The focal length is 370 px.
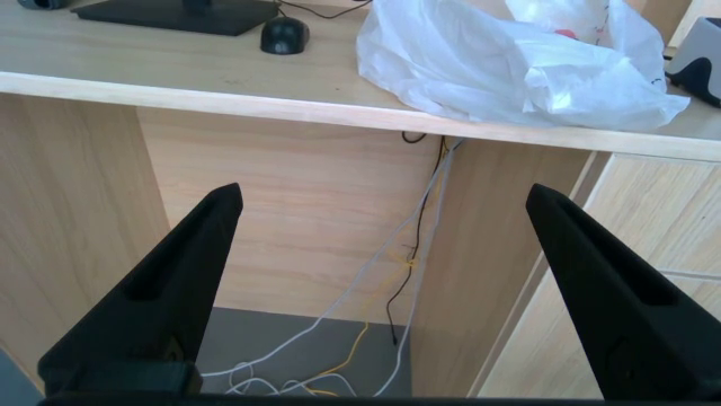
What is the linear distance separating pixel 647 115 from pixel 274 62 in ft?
1.151

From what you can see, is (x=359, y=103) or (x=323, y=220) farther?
(x=323, y=220)

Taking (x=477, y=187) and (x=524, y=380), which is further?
(x=477, y=187)

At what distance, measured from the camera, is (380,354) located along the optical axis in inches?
45.97

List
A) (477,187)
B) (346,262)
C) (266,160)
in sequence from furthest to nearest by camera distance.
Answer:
(346,262) → (266,160) → (477,187)

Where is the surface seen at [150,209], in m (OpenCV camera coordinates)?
(-0.557, 0.003, 0.992)

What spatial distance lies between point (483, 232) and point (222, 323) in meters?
0.960

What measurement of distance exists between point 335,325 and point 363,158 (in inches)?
23.95

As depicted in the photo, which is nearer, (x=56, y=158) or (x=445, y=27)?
(x=445, y=27)

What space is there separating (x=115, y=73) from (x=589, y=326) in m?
0.392

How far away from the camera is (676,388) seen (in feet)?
0.220

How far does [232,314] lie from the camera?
1.247 meters

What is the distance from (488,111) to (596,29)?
7.42 inches

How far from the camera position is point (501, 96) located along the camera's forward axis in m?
0.285

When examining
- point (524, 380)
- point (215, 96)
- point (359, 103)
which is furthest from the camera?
point (524, 380)

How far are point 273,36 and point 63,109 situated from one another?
0.522 m

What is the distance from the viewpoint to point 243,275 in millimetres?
1186

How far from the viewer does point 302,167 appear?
0.944 metres

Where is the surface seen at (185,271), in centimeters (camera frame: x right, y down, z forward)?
(-4.1, 1.5, 8.9)

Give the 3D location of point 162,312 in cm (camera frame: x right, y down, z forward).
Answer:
(-4.1, 2.2, 7.7)

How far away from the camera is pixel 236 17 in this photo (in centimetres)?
54.4

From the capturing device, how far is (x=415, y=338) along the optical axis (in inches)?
44.60

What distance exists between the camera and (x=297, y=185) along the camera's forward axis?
975 mm
